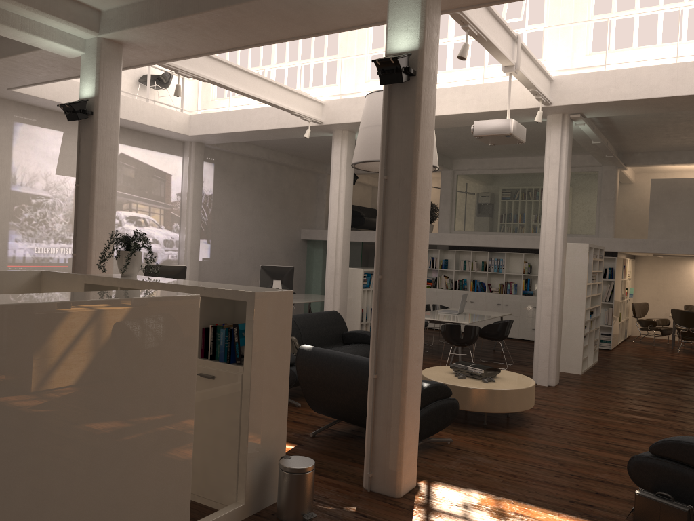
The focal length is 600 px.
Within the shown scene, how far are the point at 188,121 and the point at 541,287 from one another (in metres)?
9.34

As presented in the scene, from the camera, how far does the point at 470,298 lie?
1804 cm

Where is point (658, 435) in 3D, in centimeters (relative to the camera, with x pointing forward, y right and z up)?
(817, 423, -238)

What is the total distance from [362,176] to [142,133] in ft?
33.7

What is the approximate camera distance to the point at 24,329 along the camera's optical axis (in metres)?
3.36

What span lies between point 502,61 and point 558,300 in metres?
4.77

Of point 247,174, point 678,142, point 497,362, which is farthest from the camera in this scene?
point 247,174

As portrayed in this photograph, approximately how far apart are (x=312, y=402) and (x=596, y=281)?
8753 mm

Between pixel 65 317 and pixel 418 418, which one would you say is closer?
pixel 65 317

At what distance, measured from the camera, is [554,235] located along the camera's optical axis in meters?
11.0

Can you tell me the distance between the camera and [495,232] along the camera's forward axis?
1826cm

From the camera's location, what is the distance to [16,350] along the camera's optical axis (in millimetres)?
3328

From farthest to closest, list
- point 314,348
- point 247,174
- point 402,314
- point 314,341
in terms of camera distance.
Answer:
point 247,174 > point 314,341 > point 314,348 > point 402,314

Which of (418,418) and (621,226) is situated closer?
(418,418)

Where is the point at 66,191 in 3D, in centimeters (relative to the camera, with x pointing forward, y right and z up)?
(1327, -620, 152)

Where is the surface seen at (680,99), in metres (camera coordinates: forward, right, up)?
(9.66, 5.36, 2.59)

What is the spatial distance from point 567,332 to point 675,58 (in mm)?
5609

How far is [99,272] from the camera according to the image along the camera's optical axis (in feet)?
27.0

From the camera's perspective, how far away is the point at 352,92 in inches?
541

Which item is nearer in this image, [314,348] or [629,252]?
[314,348]

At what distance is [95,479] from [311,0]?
16.9ft

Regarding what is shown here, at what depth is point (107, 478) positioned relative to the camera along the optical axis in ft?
12.7

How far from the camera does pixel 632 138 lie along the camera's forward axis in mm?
14324
